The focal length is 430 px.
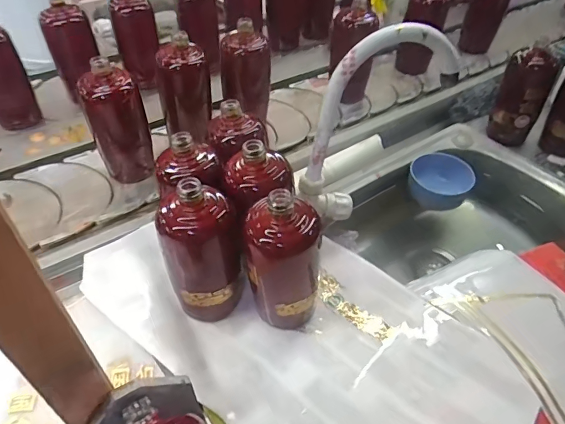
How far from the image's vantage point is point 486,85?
856mm

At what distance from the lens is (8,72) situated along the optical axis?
0.715 metres

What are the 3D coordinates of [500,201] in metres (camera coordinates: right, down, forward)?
(0.438, -0.022, 0.854)

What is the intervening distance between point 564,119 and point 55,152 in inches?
34.41

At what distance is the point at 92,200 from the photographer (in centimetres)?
65.7

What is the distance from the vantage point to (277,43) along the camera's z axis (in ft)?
3.300

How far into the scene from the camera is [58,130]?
0.744 metres

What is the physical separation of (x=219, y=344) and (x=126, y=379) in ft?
0.356

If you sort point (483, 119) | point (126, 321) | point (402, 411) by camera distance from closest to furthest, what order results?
point (402, 411) → point (126, 321) → point (483, 119)

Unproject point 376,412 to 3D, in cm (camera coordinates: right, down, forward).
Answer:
(10.0, 21.2, 45.0)

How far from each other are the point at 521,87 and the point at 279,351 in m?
0.630

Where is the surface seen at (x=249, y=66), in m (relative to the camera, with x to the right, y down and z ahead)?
(-0.054, -0.242, 0.707)

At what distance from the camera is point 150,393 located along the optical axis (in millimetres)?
359

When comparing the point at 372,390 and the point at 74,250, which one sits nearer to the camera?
the point at 372,390

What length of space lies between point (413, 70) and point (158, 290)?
742mm

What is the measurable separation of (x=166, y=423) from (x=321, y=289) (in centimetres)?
26.9

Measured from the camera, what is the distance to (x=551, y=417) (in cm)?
45.2

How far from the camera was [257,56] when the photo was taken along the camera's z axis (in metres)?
0.698

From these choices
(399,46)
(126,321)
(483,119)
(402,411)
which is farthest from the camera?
(399,46)

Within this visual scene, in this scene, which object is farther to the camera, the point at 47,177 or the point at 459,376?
the point at 47,177

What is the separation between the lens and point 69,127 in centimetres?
75.4

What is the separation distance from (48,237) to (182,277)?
24.1 cm

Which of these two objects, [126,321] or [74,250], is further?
[74,250]
